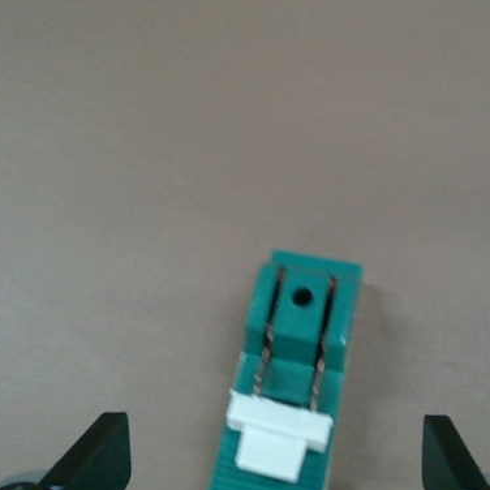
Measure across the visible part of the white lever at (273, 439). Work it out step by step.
Real size ≈ 3.6 cm
Edge pixels: (230, 427), (320, 452)
Apparent size = √((320 − 230)² + (452 − 427)²) = 93 px
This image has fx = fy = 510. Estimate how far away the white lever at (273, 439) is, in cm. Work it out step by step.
Depth = focal length × real size ÷ apparent size = 510 × 3.6 ÷ 93 = 19.7 cm
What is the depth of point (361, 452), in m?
0.222
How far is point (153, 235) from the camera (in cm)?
27.0
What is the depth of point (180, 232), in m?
0.271
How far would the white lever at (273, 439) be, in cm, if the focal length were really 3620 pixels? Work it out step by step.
Depth = focal length × real size ÷ apparent size = 3620 × 3.6 ÷ 93 = 140.1 cm
